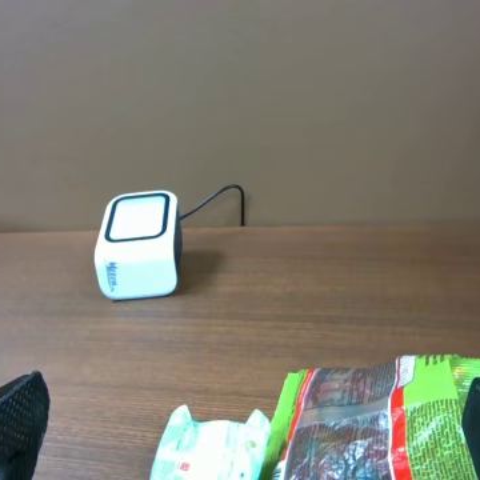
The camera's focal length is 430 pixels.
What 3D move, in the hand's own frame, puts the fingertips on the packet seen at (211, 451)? 0.028 m to the left, 0.157 m down, 0.114 m forward
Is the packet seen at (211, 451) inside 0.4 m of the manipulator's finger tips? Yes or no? yes
